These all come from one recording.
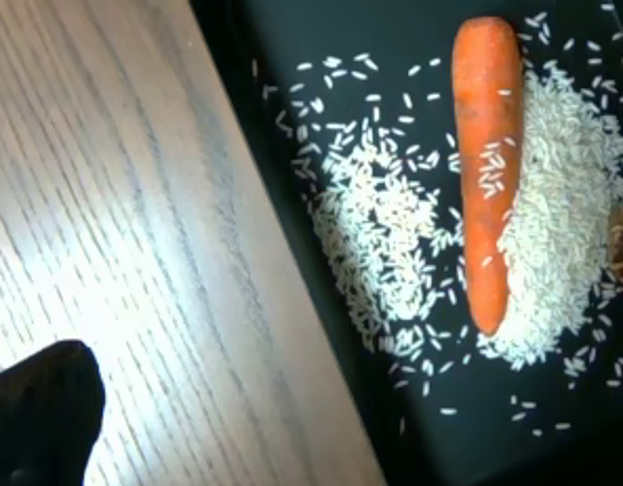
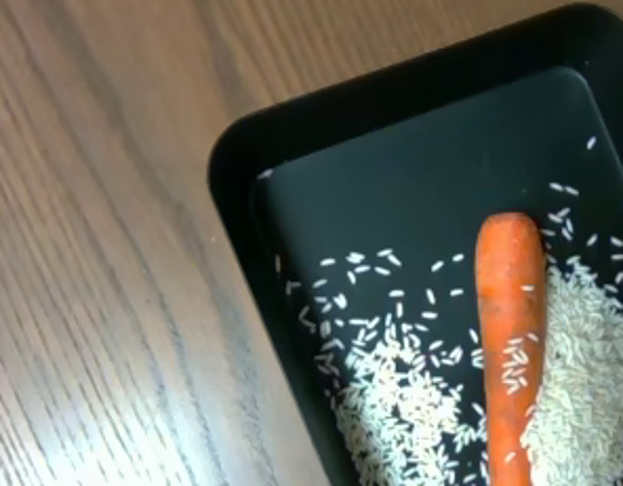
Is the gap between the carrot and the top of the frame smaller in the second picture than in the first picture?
No
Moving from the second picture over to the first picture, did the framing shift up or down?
Down
